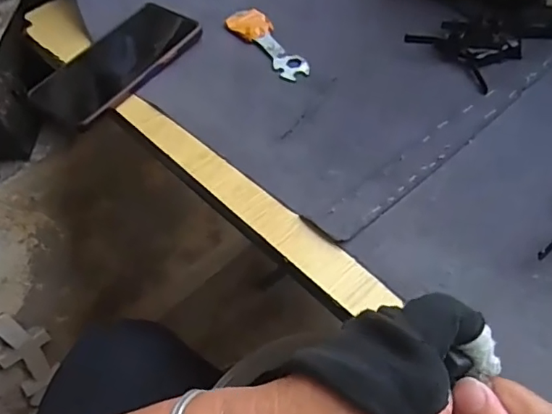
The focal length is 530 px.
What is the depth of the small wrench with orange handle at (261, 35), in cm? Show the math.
Opposite edges: (237, 11), (308, 76)
Actual size ~ 9.2 cm
Size in the image = sqrt((308 - 237)**2 + (76 - 11)**2) = 96 px
Depth = focal length * actual size / size in the image = 530 * 9.2 / 96 = 50.8 cm
